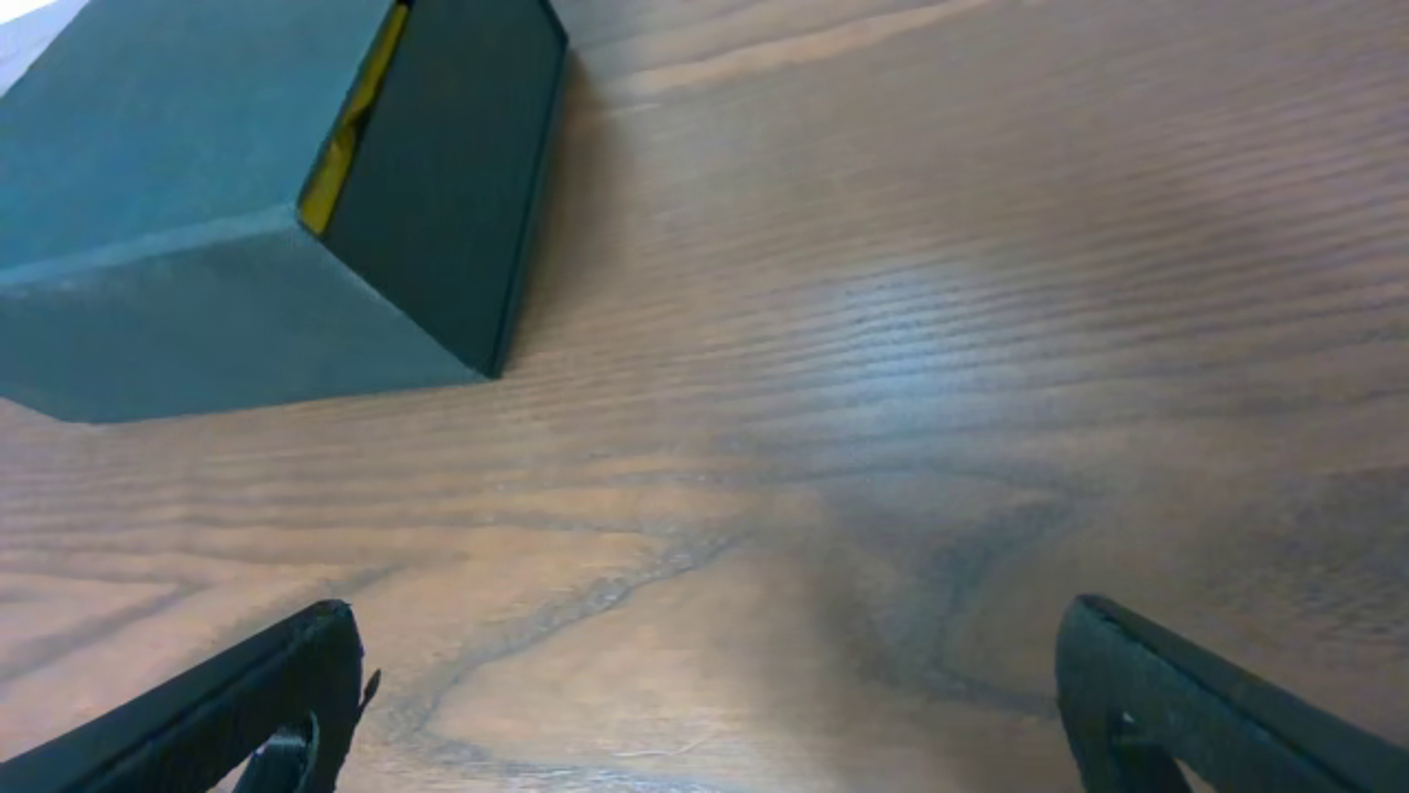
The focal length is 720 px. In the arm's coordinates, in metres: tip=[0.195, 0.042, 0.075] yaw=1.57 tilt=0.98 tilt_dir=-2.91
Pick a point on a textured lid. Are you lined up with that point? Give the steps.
Textured lid: at (168, 113)
Where the gripper would land if it went straight down: (820, 717)
Gap right in the image ≈ -0.171 m
Gap up in the image ≈ 0.165 m
Image right, in the arm's axes = (cos(yaw), sin(yaw)) = (cos(1.57), sin(1.57)) = (0.001, 1.000)
Image up, in the arm's axes = (-sin(yaw), cos(yaw)) = (-1.000, 0.001)
Move = gap right × image right + gap up × image up = -0.171 × (0.001, 1.000) + 0.165 × (-1.000, 0.001) = (-0.165, -0.171) m
Goal = tip + move = (0.195, 0.042) + (-0.165, -0.171) = (0.030, -0.129) m
Distance to move = √((-0.165)² + (-0.171)²) = 0.238 m
Lined up (within 0.02 m)? 0.238 ≥ 0.02, so no
